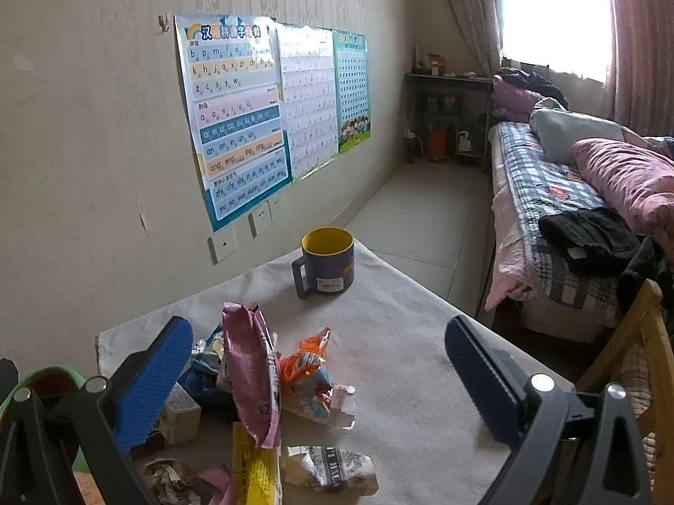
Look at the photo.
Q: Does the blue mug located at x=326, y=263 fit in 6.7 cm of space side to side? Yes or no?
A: No
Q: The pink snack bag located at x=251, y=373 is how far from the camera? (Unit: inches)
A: 10.2 in
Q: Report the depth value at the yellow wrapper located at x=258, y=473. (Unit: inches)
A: 8.1 in
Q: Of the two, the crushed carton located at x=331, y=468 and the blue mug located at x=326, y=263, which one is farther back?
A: The blue mug
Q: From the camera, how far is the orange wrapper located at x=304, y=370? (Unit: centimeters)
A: 26.9 cm
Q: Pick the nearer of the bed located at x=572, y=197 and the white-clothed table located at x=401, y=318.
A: The white-clothed table
